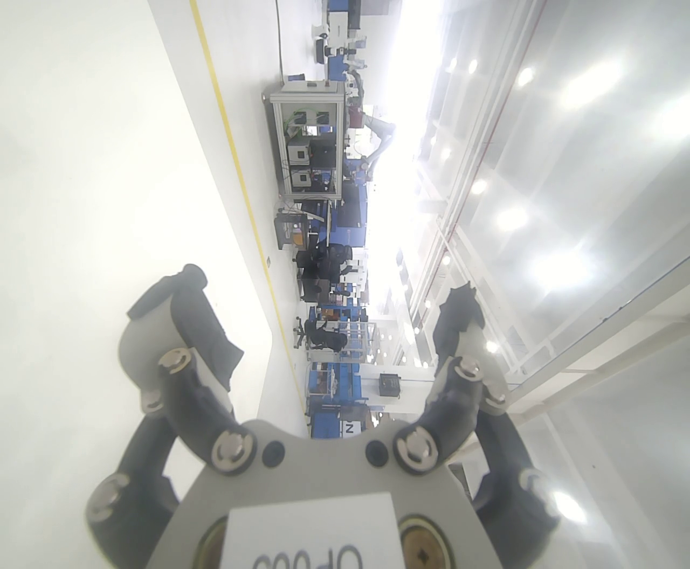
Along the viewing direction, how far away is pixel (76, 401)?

Approx. 0.246 m

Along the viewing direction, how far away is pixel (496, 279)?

Approx. 4.760 m

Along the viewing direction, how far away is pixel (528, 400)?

Approx. 4.717 m

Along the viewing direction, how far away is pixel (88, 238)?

Approx. 0.256 m

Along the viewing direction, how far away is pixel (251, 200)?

Approx. 2.348 m

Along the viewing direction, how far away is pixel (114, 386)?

Approx. 0.289 m

